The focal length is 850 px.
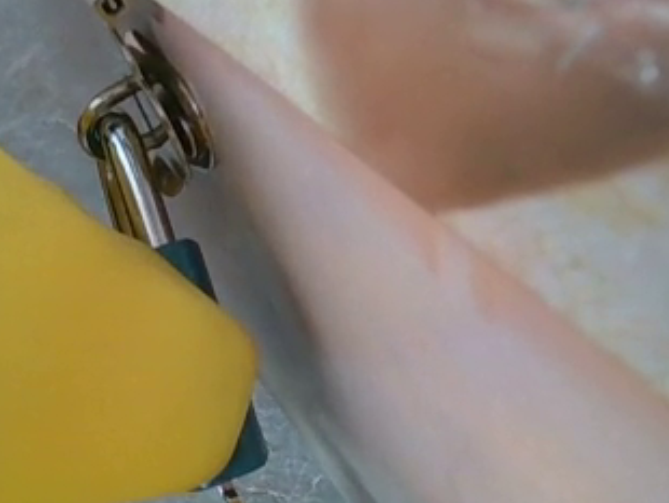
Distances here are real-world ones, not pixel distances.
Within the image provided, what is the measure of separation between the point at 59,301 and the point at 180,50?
0.039m

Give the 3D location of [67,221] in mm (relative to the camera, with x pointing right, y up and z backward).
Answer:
(-21, 2, -66)

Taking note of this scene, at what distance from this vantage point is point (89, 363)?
68 mm

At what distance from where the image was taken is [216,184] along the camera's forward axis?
103 millimetres

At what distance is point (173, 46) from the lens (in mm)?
96

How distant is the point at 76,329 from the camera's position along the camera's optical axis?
0.067 m

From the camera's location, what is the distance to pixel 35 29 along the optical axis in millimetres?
421

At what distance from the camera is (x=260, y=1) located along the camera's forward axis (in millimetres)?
68

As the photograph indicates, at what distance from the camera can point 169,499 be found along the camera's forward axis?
0.226m

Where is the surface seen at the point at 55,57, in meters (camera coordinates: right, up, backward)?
(-0.133, 0.092, -0.394)

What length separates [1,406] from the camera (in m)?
0.063

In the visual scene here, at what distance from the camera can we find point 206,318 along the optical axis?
77mm

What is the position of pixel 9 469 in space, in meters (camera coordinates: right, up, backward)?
(-0.025, -0.017, -0.064)
